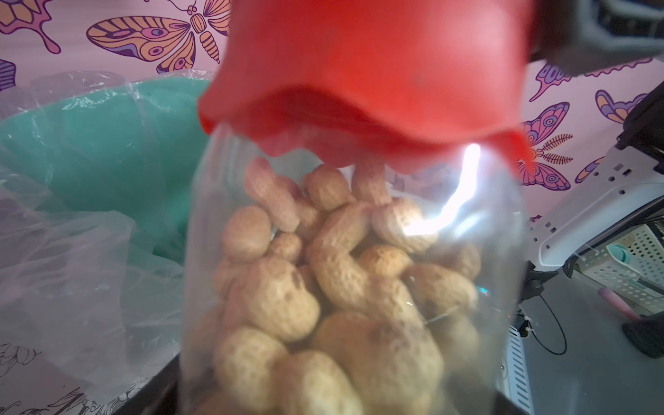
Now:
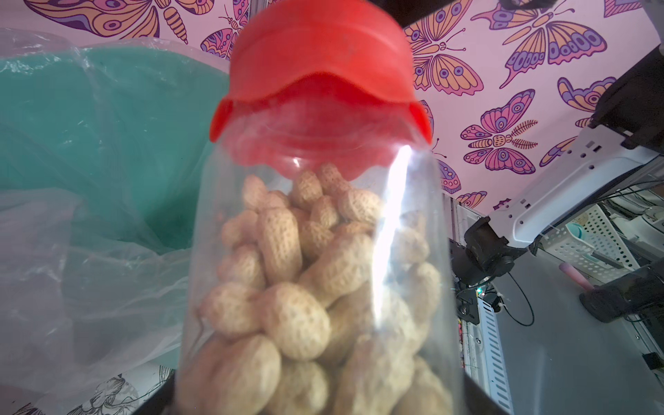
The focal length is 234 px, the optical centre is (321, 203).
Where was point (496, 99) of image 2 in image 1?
[526, 112]
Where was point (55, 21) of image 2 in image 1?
[110, 51]
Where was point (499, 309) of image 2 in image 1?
[526, 334]
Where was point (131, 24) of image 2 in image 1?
[172, 48]
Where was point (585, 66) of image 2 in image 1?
[627, 79]
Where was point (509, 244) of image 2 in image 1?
[536, 268]
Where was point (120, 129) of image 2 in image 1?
[161, 149]
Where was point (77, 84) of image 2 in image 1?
[129, 113]
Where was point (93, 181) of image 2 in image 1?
[136, 194]
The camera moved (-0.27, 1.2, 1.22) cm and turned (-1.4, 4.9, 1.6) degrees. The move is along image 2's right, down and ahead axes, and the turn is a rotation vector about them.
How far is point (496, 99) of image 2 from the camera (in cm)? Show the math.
Match in image 1: (526, 112)
Lens distortion: small
Corrected for the turn = (526, 112) rotated by (1.4, -4.9, -1.6) degrees = (492, 107)
Disparity in y = 107 - 99 = 8 px, too small to triangulate
Estimated depth ≈ 57.5 cm
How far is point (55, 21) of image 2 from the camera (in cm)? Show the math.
Match in image 1: (110, 51)
Lens distortion: small, but non-square pixels can throw off triangulation
Estimated depth ≈ 34.3 cm
